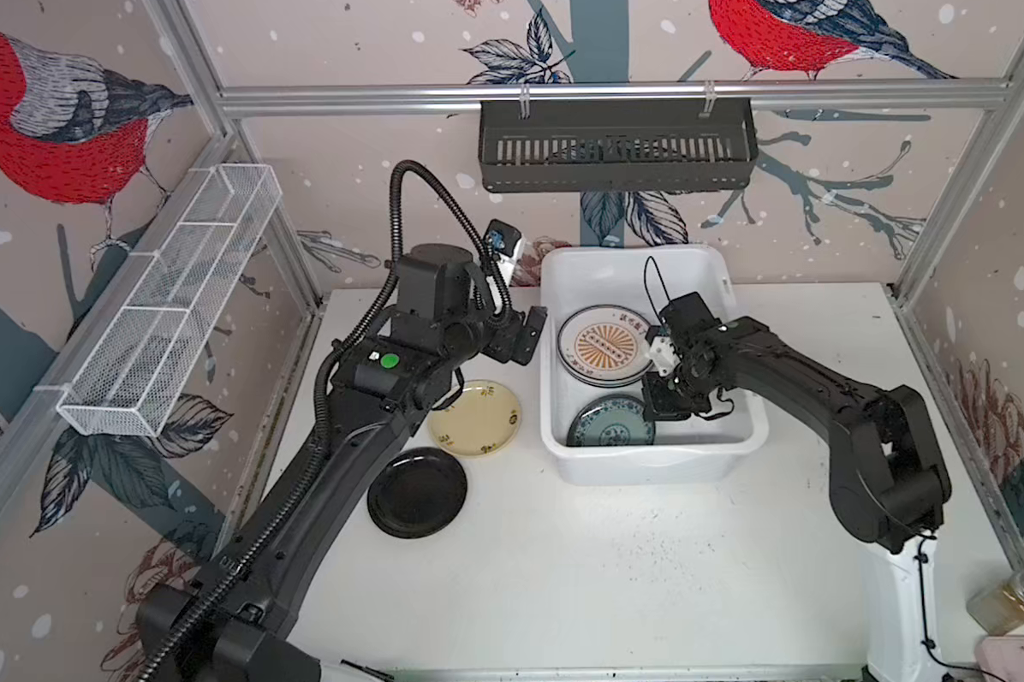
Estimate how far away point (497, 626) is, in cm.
85.6
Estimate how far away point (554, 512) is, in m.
0.950
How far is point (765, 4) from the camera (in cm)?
88.0
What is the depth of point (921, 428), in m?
0.577
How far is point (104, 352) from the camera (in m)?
0.697
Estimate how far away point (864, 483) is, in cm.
55.7
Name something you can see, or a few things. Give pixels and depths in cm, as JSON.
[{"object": "white wire mesh shelf", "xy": [120, 388], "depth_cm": 70.6}, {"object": "black hanging wire basket", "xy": [562, 145], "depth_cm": 108.0}]
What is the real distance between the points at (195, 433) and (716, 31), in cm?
97.2
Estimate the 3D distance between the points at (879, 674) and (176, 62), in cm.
118.2
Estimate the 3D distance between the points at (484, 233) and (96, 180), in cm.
49.6
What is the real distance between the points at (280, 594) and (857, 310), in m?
1.113
